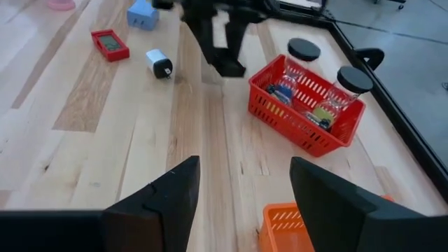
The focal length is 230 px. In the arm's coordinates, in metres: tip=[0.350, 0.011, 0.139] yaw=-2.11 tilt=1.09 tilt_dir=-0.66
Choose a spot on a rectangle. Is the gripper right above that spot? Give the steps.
Rectangle: pixel (230, 66)
Where the gripper would land: (199, 246)
Gap right in the picture ~ 0.014 m
Gap up in the picture ~ 0.202 m
Picture right, in the arm's axes = (cos(yaw), sin(yaw)) = (cos(-2.11), sin(-2.11)) = (-0.513, -0.858)
Picture up, in the arm's axes = (-sin(yaw), cos(yaw)) = (0.858, -0.513)
Move = gap right * picture right + gap up * picture up = 0.014 * (-0.513, -0.858) + 0.202 * (0.858, -0.513) = (0.166, -0.116) m
Goal = tip + move = (0.350, 0.011) + (0.166, -0.116) = (0.516, -0.105) m
Distance to move = sqrt(0.166**2 + (-0.116)**2) = 0.203 m
Lined up (within 0.02 m)? 0.203 >= 0.02, so no
